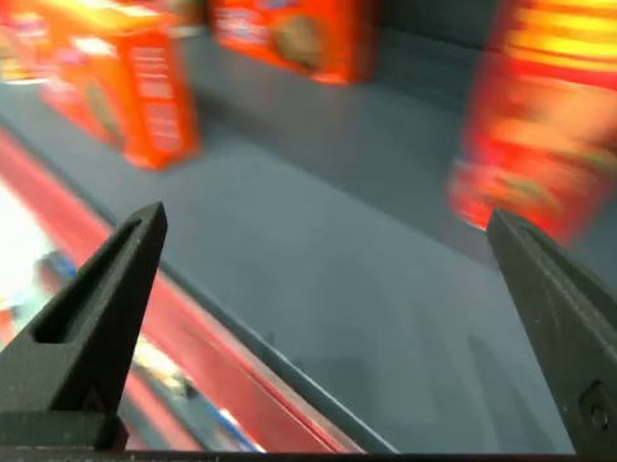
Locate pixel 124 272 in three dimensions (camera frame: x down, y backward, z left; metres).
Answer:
(0.009, -0.092, 0.041)

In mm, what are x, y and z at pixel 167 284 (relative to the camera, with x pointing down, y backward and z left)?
(31, -243, 82)

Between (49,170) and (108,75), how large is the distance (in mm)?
97

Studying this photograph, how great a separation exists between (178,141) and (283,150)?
0.262 feet

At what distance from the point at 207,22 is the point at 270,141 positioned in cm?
27.5

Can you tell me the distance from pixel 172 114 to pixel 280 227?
0.12 metres

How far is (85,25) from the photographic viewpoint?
10.49 inches

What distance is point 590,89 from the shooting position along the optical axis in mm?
180

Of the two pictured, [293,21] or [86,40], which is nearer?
[86,40]

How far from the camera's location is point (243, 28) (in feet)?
1.47

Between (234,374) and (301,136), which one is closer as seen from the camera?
(234,374)

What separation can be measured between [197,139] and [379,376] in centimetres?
23.6

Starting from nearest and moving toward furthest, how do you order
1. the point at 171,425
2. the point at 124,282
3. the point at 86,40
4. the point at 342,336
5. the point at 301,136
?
the point at 124,282
the point at 342,336
the point at 86,40
the point at 301,136
the point at 171,425

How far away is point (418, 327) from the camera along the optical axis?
8.41 inches

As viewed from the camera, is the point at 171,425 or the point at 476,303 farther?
the point at 171,425

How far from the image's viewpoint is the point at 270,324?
0.22 meters

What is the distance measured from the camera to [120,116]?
29.4 centimetres

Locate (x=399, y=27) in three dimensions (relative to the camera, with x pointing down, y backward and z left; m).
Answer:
(-0.207, -0.425, -0.092)

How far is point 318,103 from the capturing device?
37.5 centimetres

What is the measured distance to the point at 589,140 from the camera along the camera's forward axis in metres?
0.19

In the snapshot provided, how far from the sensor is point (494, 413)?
7.24 inches

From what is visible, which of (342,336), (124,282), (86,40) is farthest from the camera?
(86,40)

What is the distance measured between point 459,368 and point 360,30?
0.32 meters
